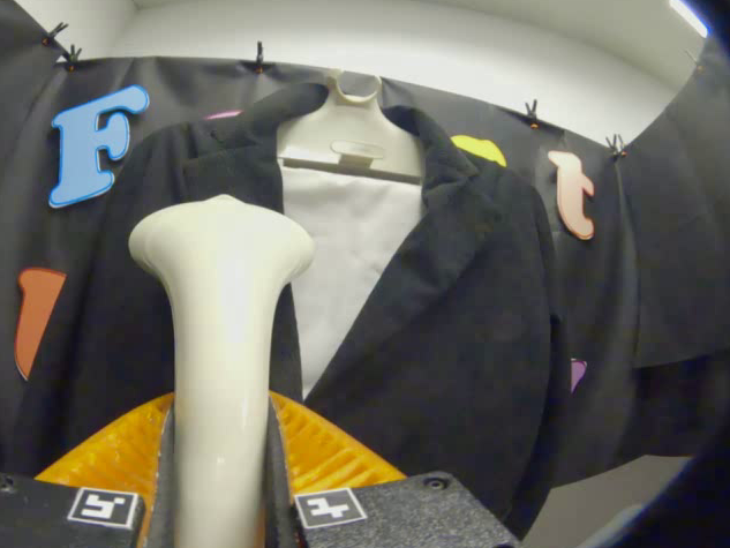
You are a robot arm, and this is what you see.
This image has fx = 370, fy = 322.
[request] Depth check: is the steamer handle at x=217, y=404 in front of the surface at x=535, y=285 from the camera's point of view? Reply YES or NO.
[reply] YES
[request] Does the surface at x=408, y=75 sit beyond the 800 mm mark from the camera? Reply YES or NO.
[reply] YES
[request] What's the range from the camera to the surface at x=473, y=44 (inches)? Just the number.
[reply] 52.5
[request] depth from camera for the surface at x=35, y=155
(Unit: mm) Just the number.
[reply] 539
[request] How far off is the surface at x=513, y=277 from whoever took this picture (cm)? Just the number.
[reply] 25.8
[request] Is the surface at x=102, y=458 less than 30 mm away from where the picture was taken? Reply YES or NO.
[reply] NO
